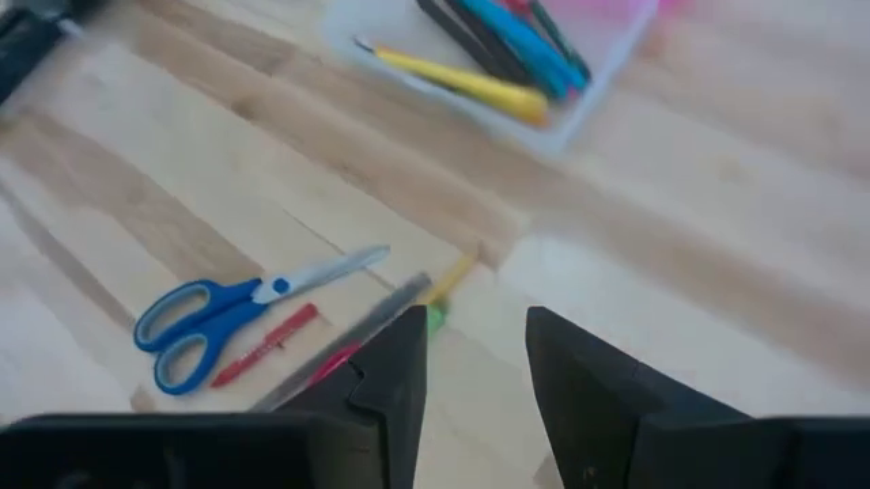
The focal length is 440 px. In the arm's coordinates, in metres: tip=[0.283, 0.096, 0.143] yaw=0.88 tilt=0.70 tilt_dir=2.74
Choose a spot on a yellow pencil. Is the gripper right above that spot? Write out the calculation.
Yellow pencil: pixel (509, 97)
Spot straight below the gripper: (517, 359)
Gap right in the picture ≈ 0.005 m
Gap up in the picture ≈ 0.173 m
Picture right, in the arm's axes = (cos(yaw), sin(yaw)) = (cos(0.88), sin(0.88)) = (0.637, 0.771)
Picture up, in the arm's axes = (-sin(yaw), cos(yaw)) = (-0.771, 0.637)
Move = gap right × picture right + gap up × picture up = 0.005 × (0.637, 0.771) + 0.173 × (-0.771, 0.637) = (-0.130, 0.114) m
Goal = tip + move = (0.283, 0.096) + (-0.130, 0.114) = (0.153, 0.210) m
Distance to move = √((-0.130)² + 0.114²) = 0.173 m
Lined up (within 0.02 m)? 0.173 ≥ 0.02, so no
